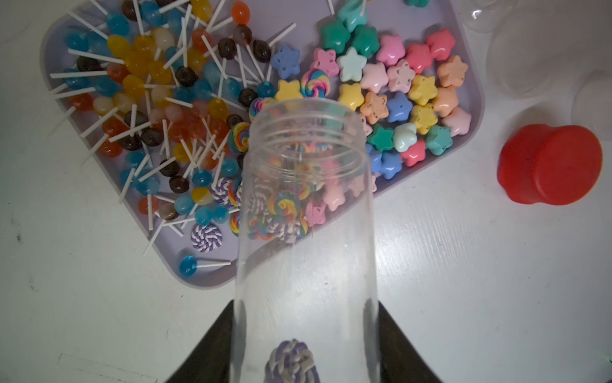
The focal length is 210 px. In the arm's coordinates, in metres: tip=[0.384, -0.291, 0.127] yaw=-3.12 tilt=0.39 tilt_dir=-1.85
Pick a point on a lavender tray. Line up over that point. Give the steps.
Lavender tray: pixel (205, 281)
Spot straight below the gripper: (291, 236)
Gap right in the picture: about -0.080 m
Gap up in the picture: about -0.036 m
Picture right, in the arm's axes = (cos(yaw), sin(yaw)) = (cos(-3.12), sin(-3.12)) = (-1.000, -0.022)
Picture up, in the arm's axes = (-sin(yaw), cos(yaw)) = (0.022, -1.000)
Move = gap right * picture right + gap up * picture up = -0.080 * (-1.000, -0.022) + (-0.036) * (0.022, -1.000) = (0.079, 0.038) m
Target = tip + move = (0.384, -0.291) + (0.079, 0.038) = (0.463, -0.253) m
Distance to move = sqrt(0.079^2 + 0.038^2) = 0.088 m
Lined up already (within 0.02 m)? 0.088 >= 0.02, so no
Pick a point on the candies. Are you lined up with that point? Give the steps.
Candies: pixel (397, 89)
Spot straight below the gripper: (291, 236)
Gap right in the picture: about 0.089 m
Gap up in the picture: about 0.121 m
Picture right, in the arm's axes = (cos(yaw), sin(yaw)) = (cos(-3.12), sin(-3.12)) = (-1.000, -0.022)
Picture up, in the arm's axes = (-sin(yaw), cos(yaw)) = (0.022, -1.000)
Move = gap right * picture right + gap up * picture up = 0.089 * (-1.000, -0.022) + 0.121 * (0.022, -1.000) = (-0.086, -0.123) m
Target = tip + move = (0.384, -0.291) + (-0.086, -0.123) = (0.298, -0.414) m
Distance to move = sqrt((-0.086)^2 + (-0.123)^2) = 0.150 m
Lined up (within 0.02 m)? 0.150 >= 0.02, so no
